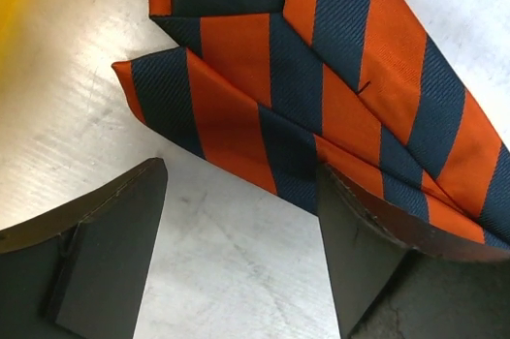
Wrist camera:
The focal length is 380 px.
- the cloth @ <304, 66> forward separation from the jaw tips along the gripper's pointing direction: 2 cm
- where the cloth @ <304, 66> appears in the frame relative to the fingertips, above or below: Above
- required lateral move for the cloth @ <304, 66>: Right
